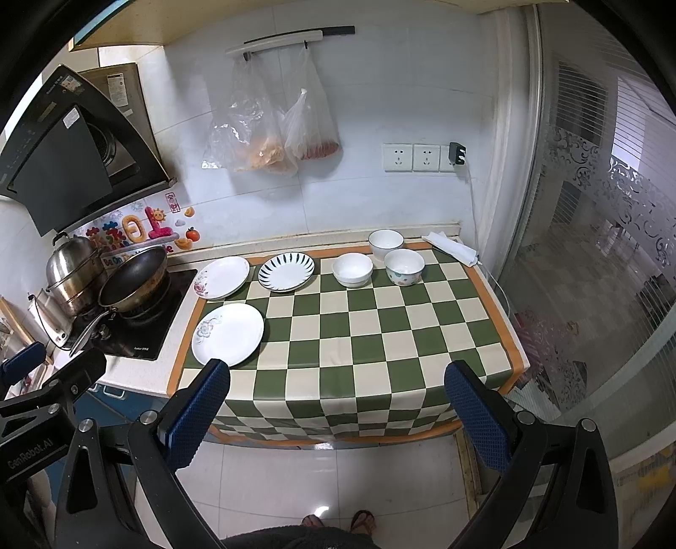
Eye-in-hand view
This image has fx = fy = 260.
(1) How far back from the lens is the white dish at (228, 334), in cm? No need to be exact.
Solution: That's 67 centimetres.
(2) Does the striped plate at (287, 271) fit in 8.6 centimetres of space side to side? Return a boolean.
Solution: false
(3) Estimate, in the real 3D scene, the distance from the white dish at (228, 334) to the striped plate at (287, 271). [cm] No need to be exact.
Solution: ~28 centimetres
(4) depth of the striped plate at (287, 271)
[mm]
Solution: Approximately 837 millimetres.
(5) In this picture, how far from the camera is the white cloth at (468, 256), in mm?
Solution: Roughly 772 millimetres.
